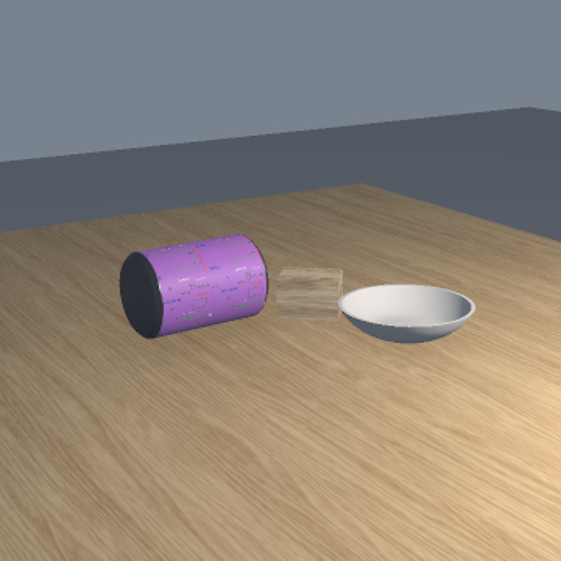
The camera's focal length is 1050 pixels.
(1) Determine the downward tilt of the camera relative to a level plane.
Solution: Roughly 17°.
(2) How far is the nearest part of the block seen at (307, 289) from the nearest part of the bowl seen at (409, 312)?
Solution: Roughly 6 mm.
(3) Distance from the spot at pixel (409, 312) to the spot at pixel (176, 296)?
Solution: Roughly 211 mm.
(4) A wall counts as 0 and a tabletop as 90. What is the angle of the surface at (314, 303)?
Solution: Roughly 0°.
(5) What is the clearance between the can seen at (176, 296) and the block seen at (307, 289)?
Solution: Roughly 13 mm.
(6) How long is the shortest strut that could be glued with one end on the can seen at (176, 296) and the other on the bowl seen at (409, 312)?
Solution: Roughly 62 mm.
